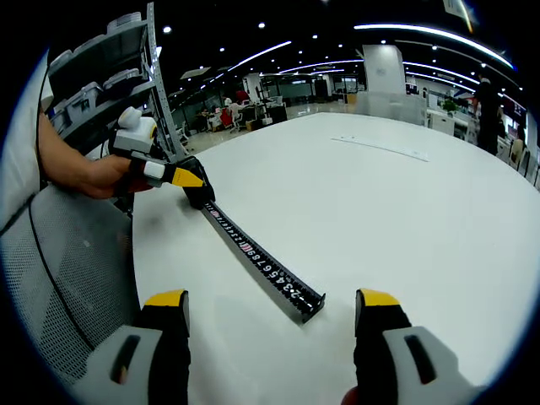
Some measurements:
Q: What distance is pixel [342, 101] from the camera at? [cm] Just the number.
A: 513.0
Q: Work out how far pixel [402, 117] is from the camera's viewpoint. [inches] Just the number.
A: 30.2
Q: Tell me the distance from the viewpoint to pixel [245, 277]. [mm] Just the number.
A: 173
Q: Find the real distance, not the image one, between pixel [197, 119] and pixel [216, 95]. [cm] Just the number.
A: 108.7
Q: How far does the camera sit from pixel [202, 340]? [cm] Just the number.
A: 11.8
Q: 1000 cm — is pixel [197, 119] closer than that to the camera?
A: yes
